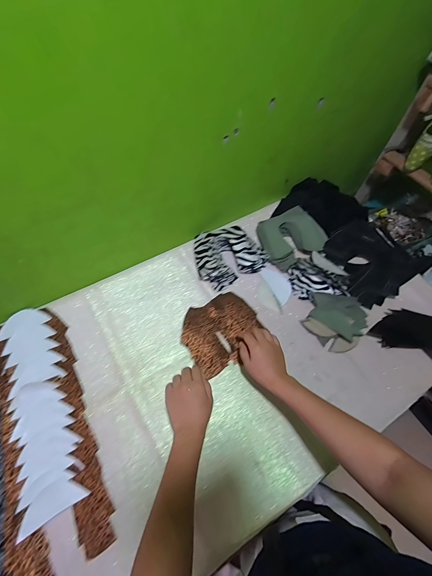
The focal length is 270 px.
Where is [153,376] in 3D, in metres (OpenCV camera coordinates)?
(-0.134, 0.188, 0.568)

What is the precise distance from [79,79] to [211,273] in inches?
16.73

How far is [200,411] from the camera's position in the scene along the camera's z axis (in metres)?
0.447

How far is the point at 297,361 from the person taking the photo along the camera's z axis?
0.610 meters

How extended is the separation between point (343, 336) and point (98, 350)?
554 mm

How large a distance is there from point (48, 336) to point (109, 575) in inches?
17.00

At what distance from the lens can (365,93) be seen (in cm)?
79.3

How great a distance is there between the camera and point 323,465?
1.657ft

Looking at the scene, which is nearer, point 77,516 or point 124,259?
point 77,516

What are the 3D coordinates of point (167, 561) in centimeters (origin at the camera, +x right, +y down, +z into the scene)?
(-5.3, 29.7, 28.9)

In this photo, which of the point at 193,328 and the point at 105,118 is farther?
the point at 193,328

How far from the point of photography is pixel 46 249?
542 millimetres

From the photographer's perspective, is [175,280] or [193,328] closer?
[193,328]

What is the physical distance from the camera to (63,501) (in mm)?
446

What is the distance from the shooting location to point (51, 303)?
0.640m

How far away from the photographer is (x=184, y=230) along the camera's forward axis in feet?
2.314

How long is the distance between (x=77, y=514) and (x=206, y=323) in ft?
1.318

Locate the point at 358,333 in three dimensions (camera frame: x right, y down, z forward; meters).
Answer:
(0.332, 0.106, 0.626)

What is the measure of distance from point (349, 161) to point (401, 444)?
47.81 inches

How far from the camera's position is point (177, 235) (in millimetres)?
709

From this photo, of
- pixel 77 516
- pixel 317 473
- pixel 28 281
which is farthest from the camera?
pixel 28 281

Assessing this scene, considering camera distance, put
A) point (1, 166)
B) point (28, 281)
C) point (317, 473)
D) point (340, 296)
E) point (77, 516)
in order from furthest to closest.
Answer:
point (340, 296), point (28, 281), point (317, 473), point (77, 516), point (1, 166)

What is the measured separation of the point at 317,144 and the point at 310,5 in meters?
0.329
